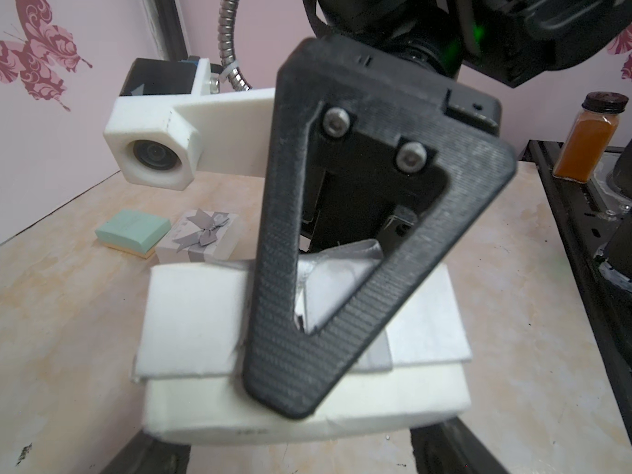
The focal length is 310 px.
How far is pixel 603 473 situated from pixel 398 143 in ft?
0.904

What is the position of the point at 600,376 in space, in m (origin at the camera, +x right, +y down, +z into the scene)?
(0.230, 0.106, 0.268)

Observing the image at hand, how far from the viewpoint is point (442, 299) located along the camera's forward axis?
0.258ft

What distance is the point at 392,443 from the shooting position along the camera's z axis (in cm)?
23.2

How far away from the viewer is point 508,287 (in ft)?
1.116

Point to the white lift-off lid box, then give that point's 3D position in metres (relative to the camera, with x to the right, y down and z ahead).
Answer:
(196, 312), at (-0.028, 0.016, 0.070)

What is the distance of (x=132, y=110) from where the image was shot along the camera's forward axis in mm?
121

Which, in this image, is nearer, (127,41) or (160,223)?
(160,223)

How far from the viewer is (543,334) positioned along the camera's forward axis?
0.979 feet

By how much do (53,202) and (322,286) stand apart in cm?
60.1

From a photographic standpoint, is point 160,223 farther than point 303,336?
Yes

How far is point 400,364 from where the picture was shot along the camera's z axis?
7.2 cm

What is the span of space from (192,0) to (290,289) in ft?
2.527

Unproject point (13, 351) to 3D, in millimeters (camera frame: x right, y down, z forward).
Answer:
(-294, 104, 286)

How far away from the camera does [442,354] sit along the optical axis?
0.242 feet

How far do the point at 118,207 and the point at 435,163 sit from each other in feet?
1.723

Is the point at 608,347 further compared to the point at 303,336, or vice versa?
the point at 608,347

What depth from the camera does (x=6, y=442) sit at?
0.229 meters
